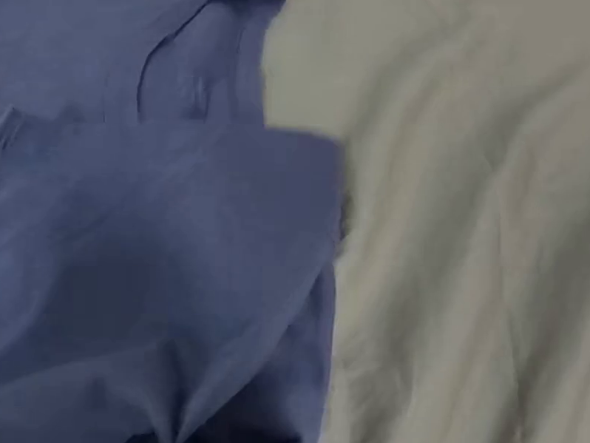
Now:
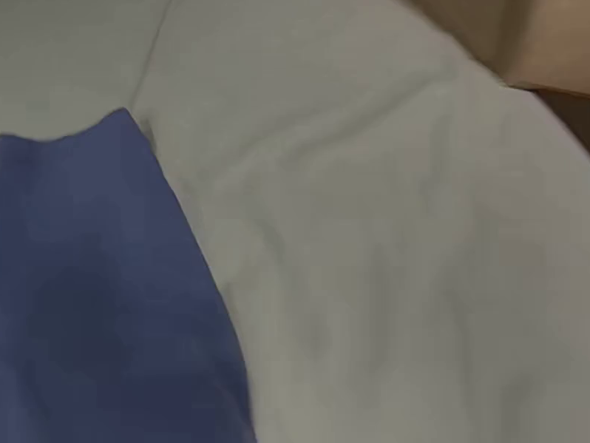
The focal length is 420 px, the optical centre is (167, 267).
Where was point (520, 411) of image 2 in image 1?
[480, 3]
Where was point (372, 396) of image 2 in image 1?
out of view
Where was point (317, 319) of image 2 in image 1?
out of view
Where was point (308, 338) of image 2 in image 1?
out of view
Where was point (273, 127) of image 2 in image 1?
out of view
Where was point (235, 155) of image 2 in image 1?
out of view
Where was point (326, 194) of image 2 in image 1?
out of view
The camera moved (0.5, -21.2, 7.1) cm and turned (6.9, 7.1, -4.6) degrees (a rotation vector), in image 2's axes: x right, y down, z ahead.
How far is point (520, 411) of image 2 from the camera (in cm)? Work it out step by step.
In image 1: (480, 3)
Lens distortion: too large to triangulate
Estimated depth ≈ 16.5 cm
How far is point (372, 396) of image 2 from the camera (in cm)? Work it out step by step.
In image 1: out of view, so can't triangulate
Estimated depth ≈ 18.3 cm
